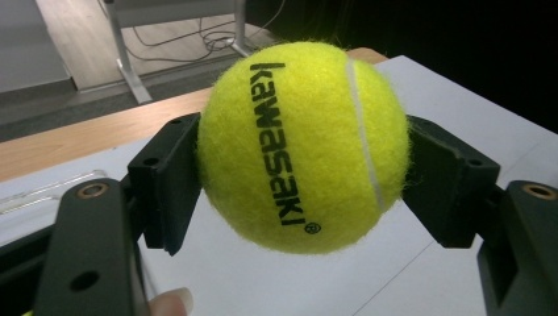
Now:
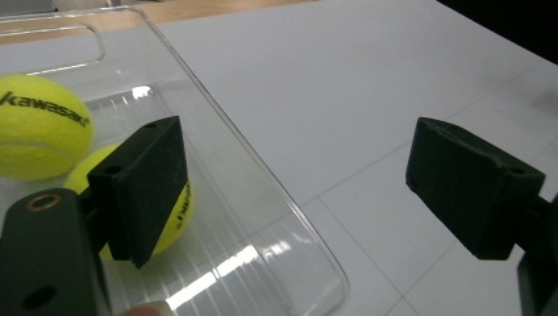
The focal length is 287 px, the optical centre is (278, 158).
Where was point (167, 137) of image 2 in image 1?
on the gripper
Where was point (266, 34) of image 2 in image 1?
hidden
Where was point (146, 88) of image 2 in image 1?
hidden
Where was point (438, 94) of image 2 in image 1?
hidden
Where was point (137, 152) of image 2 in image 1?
on the gripper
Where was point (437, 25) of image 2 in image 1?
[432, 100]
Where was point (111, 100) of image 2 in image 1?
hidden
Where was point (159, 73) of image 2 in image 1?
hidden
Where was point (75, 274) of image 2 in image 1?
on the gripper
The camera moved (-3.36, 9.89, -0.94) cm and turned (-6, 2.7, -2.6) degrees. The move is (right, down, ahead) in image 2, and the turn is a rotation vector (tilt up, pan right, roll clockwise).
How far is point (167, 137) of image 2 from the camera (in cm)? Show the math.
Match in image 1: it moves with the camera, so can't triangulate
Estimated depth ≈ 8.9 cm
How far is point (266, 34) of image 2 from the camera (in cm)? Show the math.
Match in image 1: hidden, so can't triangulate
Estimated depth ≈ 37.7 cm
